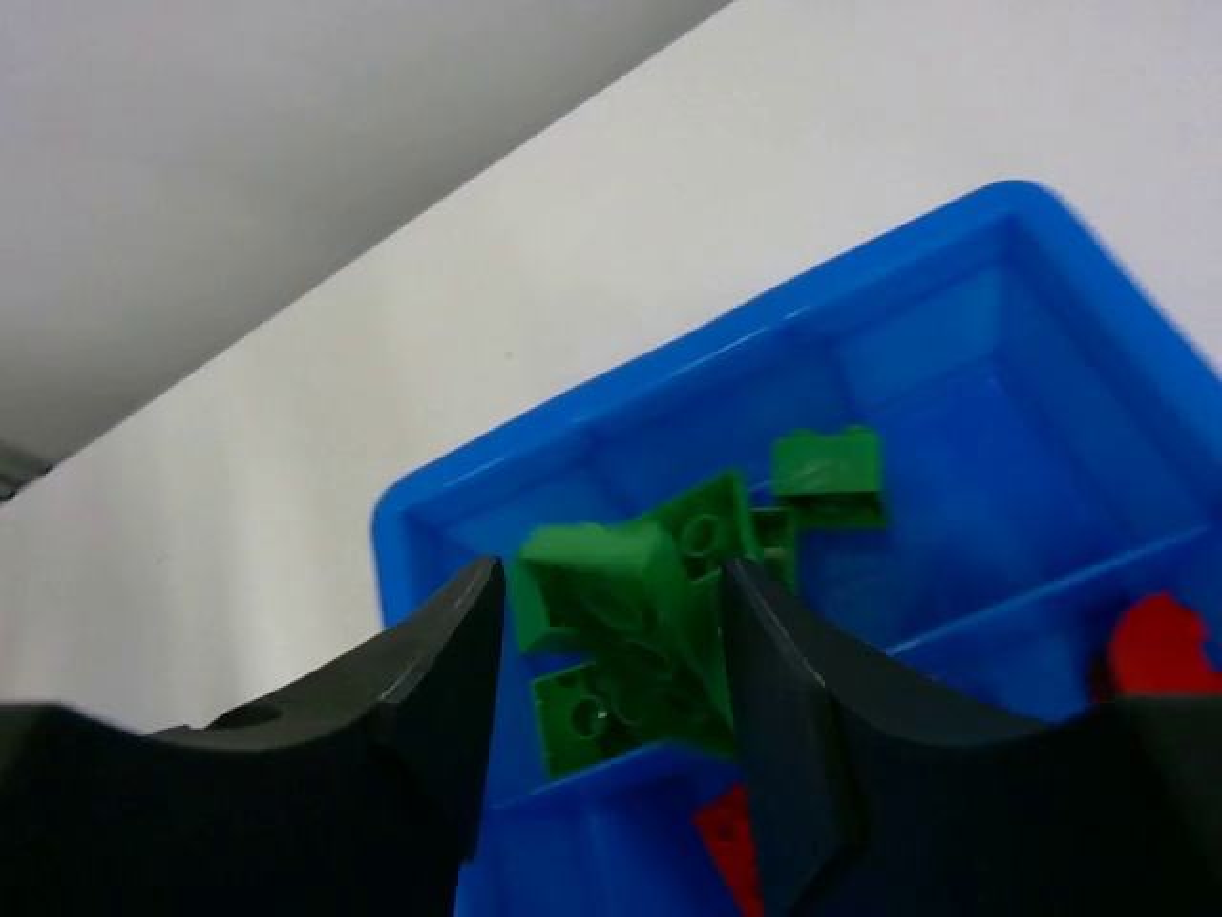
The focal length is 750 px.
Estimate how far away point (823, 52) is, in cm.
34.2
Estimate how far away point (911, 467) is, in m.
0.249
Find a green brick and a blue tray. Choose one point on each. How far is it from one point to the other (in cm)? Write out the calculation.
Green brick: at (825, 476), depth ≈ 22.7 cm
Blue tray: at (1045, 415), depth ≈ 22.3 cm
Gap across the image ≈ 6.8 cm
Depth gap = 22.7 - 22.3 = 0.4 cm
Straight-line distance = sqrt(gap across the image^2 + depth gap^2) = sqrt(6.8^2 + 0.4^2) = 6.8 cm
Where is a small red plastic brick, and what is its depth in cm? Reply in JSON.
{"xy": [1156, 650], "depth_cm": 17.7}
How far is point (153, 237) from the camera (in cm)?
44.8
